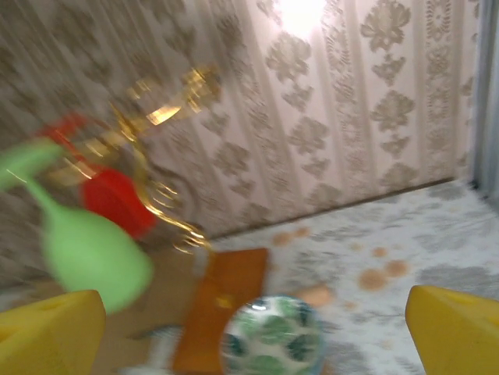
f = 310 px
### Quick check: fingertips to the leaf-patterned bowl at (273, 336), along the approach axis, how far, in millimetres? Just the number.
213

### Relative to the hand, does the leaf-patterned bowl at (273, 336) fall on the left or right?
right

